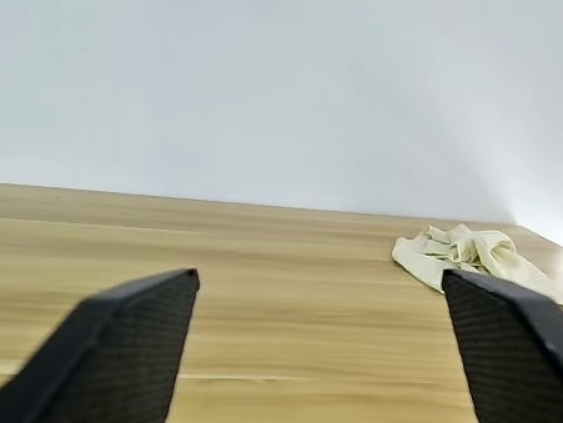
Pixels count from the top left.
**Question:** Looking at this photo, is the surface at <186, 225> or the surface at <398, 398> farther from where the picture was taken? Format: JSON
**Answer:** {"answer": "surface at <186, 225>"}

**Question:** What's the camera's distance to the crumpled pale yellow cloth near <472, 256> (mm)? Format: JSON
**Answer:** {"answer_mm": 535}

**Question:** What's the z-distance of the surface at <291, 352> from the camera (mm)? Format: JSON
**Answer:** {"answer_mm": 324}

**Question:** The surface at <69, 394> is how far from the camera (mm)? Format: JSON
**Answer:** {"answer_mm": 54}

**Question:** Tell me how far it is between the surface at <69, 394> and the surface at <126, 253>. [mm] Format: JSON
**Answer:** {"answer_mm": 441}

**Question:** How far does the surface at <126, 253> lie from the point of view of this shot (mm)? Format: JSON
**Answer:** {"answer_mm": 465}

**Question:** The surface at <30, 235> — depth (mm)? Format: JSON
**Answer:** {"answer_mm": 487}

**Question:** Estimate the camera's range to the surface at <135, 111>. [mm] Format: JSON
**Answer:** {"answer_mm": 654}

